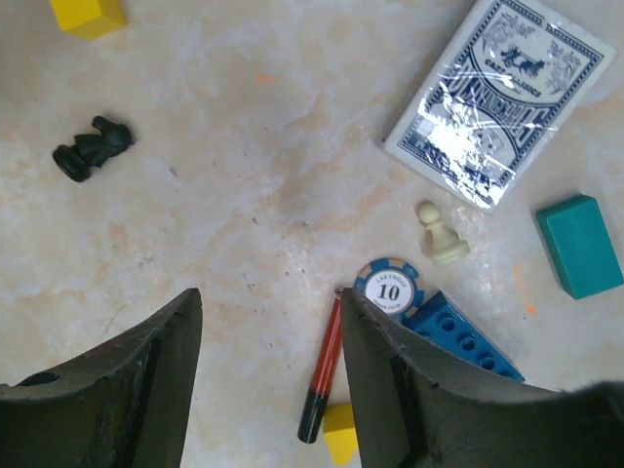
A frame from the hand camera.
- Estimate depth: pixel (x=498, y=241). (in centimeters)
= 24.1
- In this picture, how far from the camera is pixel (x=88, y=66), in centimeters?
= 23.3
- Please estimate how far pixel (x=369, y=37) lies from pixel (x=88, y=66). (in centimeters)
= 15.9
- does the camera sit more than 50 centimeters from pixel (x=369, y=37)
Return a boolean.
= False
- camera to pixel (x=248, y=92) distance pls
(in centimeters)
= 23.1
